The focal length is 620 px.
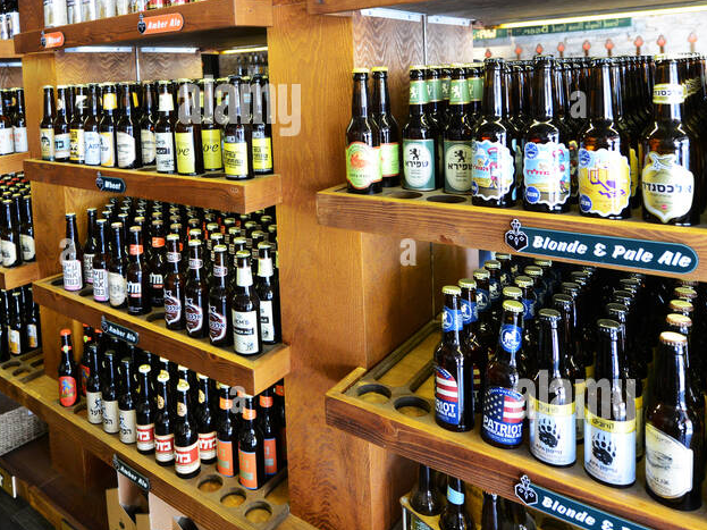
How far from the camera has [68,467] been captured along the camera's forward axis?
104 inches

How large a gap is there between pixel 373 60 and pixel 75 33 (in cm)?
109

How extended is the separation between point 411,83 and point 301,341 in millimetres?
774

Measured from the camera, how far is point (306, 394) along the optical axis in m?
1.83

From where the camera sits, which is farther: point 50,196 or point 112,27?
point 50,196

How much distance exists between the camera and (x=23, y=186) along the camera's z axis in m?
2.69

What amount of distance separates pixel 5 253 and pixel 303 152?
1.71 m

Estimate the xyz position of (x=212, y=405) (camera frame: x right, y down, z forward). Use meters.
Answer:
(-0.50, 0.47, 2.18)

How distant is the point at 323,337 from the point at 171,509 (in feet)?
3.27

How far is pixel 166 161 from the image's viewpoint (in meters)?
1.84

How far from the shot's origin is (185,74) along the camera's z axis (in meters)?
2.56

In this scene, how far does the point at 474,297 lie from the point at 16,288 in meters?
2.26

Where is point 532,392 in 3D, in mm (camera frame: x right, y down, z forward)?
(347, 244, 1424)

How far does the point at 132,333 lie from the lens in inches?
77.0

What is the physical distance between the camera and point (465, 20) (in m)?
1.94

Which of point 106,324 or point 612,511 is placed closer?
point 612,511

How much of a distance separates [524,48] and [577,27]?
19 centimetres

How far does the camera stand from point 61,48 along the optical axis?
2038 mm

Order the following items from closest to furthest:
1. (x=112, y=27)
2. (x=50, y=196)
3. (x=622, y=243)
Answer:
(x=622, y=243) → (x=112, y=27) → (x=50, y=196)

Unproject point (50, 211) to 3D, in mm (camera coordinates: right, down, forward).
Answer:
(-1270, -216, 2406)

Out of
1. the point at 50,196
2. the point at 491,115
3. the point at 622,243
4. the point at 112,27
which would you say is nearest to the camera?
the point at 622,243

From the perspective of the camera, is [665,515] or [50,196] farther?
[50,196]

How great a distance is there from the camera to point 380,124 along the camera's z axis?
1504 mm
